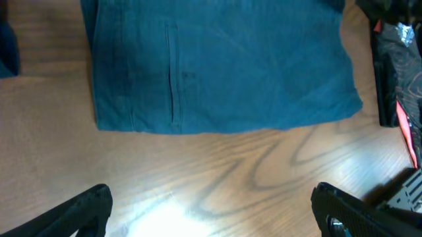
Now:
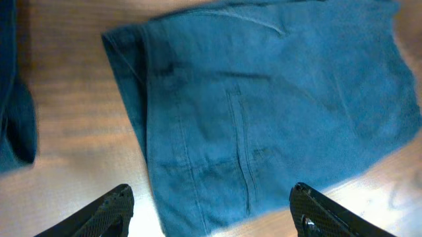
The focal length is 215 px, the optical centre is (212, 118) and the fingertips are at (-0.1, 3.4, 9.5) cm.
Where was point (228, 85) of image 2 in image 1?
[167, 21]
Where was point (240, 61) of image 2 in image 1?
[181, 8]
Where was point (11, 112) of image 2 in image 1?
out of view
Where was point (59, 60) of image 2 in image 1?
[29, 8]
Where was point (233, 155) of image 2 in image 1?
[164, 72]
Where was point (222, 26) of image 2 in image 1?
out of view
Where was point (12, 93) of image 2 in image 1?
out of view
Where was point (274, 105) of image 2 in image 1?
[206, 42]
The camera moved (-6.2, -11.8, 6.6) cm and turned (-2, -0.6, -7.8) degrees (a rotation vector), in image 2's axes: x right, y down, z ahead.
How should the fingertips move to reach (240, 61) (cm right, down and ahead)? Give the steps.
In image 1: (181, 8)
Lens distortion: small
With the camera's turn undone = (181, 8) rotated by (2, 0.6, 7.8) degrees = (199, -5)
Parallax in y = -5 - 61 = -66 px
Pixels from centre = -5 - 118 = -123 px
Depth = (focal length × move down - pixels from centre × move ahead) / parallax = (215 × (-11.8) - (-123) × 6.6) / (-66) = (-2537 - (-811.8)) / (-66) = -1725.2 / (-66) = 26.1 cm
Right of the camera = (x - centre x) × depth / focal length = (240 - 212) × 26.1 / 215 = 3.4 cm
Down from the camera = (y - centre y) × depth / focal length = (61 - 118) × 26.1 / 215 = -6.9 cm
From the fingertips = (right, down, depth) - fingertips = (3.4, -6.9, 26.1) - (-0.1, 3.4, 9.5) = (3.5, -10.3, 16.6) cm
Between the fingers? no
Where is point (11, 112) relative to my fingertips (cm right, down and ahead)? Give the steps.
In image 1: out of view, so can't triangulate
Estimated depth ≈ 15.9 cm
Right of the camera ≈ -15.1 cm
Down from the camera ≈ -0.5 cm
From the fingertips = (right, down, depth) - fingertips = (-15.1, -0.5, 15.9) - (-0.1, 3.4, 9.5) = (-15.0, -3.9, 6.4) cm
Between the fingers? no
